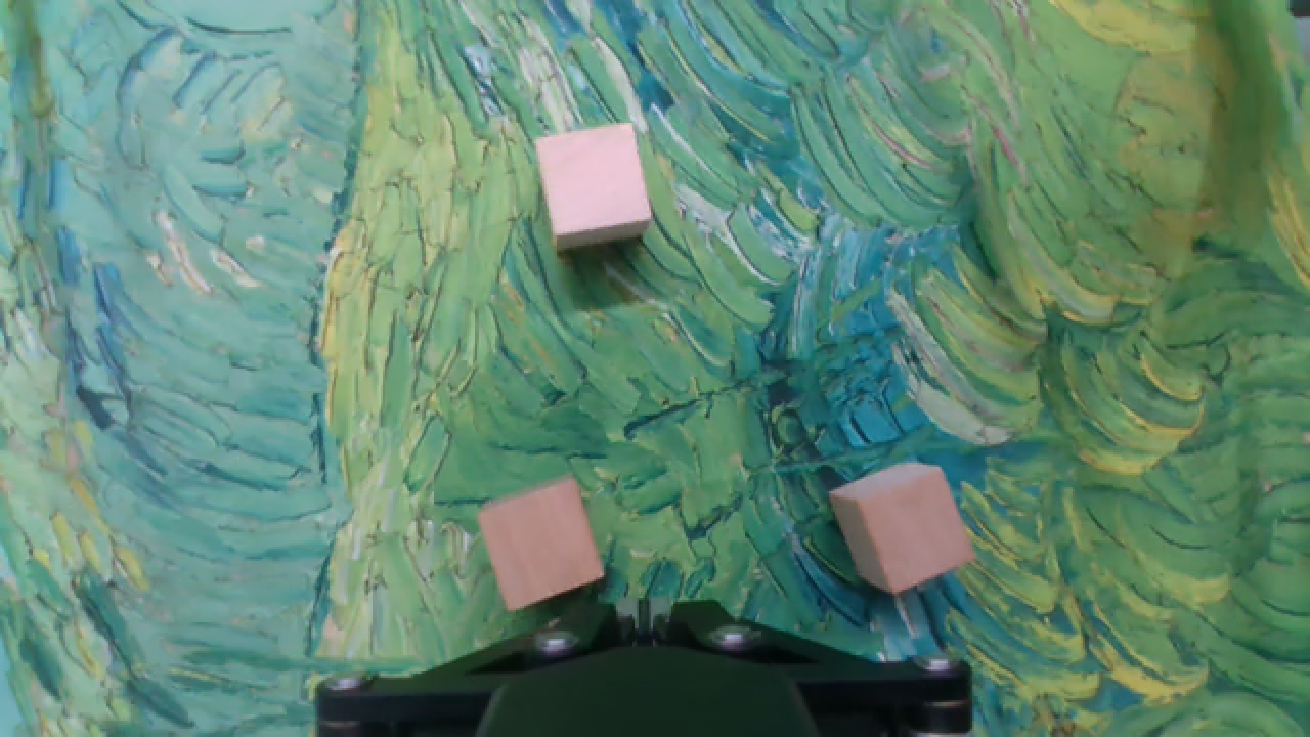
Input: Let me know whether the light wooden block located at column 535, row 525 exceeds 66 millimeters in width.
Output: Nope.
